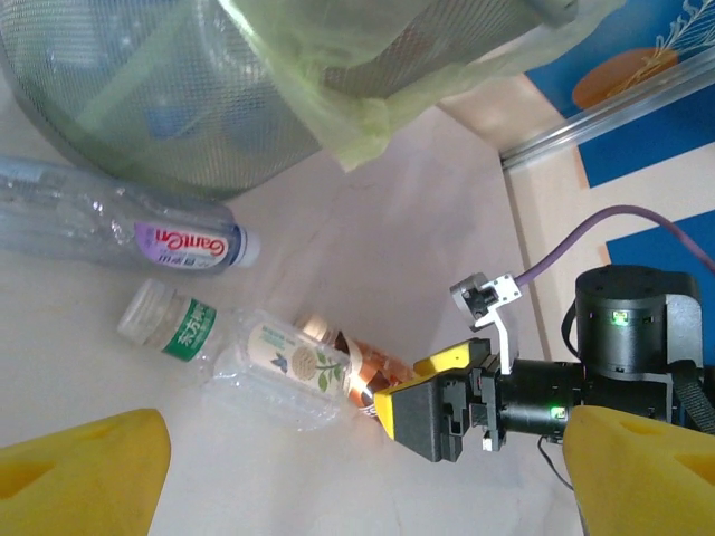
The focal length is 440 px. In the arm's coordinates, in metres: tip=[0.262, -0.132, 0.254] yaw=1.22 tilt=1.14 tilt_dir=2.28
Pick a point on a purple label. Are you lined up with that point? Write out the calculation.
Purple label: at (188, 248)
Where the gripper would land if it went straight down: (55, 468)
Error right in the picture ≈ 0.030 m
Error up in the picture ≈ 0.131 m
Picture right, in the arm's axes = (cos(yaw), sin(yaw)) = (cos(1.22), sin(1.22)) = (0.344, 0.939)
Picture up, in the arm's axes = (-sin(yaw), cos(yaw)) = (-0.939, 0.344)
Move = error right × picture right + error up × picture up = 0.030 × (0.344, 0.939) + 0.131 × (-0.939, 0.344) = (-0.113, 0.073) m
Goal = tip + move = (0.262, -0.132) + (-0.113, 0.073) = (0.149, -0.059) m
Distance to move = √((-0.113)² + 0.073²) = 0.135 m
Lined up (within 0.02 m)? 0.135 ≥ 0.02, so no
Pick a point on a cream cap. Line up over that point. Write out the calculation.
Cream cap: at (317, 328)
Where the gripper would land if it went straight down: (55, 468)
Error right in the picture ≈ 0.156 m
Error up in the picture ≈ 0.110 m
Picture right, in the arm's axes = (cos(yaw), sin(yaw)) = (cos(1.22), sin(1.22)) = (0.344, 0.939)
Picture up, in the arm's axes = (-sin(yaw), cos(yaw)) = (-0.939, 0.344)
Move = error right × picture right + error up × picture up = 0.156 × (0.344, 0.939) + 0.110 × (-0.939, 0.344) = (-0.050, 0.184) m
Goal = tip + move = (0.262, -0.132) + (-0.050, 0.184) = (0.212, 0.052) m
Distance to move = √((-0.050)² + 0.184²) = 0.191 m
Lined up to begin with (within 0.02 m)? 0.191 ≥ 0.02, so no
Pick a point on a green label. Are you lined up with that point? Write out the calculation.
Green label: at (190, 329)
Where the gripper would land if it went straight down: (55, 468)
Error right in the picture ≈ 0.043 m
Error up in the picture ≈ 0.080 m
Picture right, in the arm's axes = (cos(yaw), sin(yaw)) = (cos(1.22), sin(1.22)) = (0.344, 0.939)
Picture up, in the arm's axes = (-sin(yaw), cos(yaw)) = (-0.939, 0.344)
Move = error right × picture right + error up × picture up = 0.043 × (0.344, 0.939) + 0.080 × (-0.939, 0.344) = (-0.060, 0.068) m
Goal = tip + move = (0.262, -0.132) + (-0.060, 0.068) = (0.202, -0.064) m
Distance to move = √((-0.060)² + 0.068²) = 0.091 m
Lined up (within 0.02 m)? 0.091 ≥ 0.02, so no
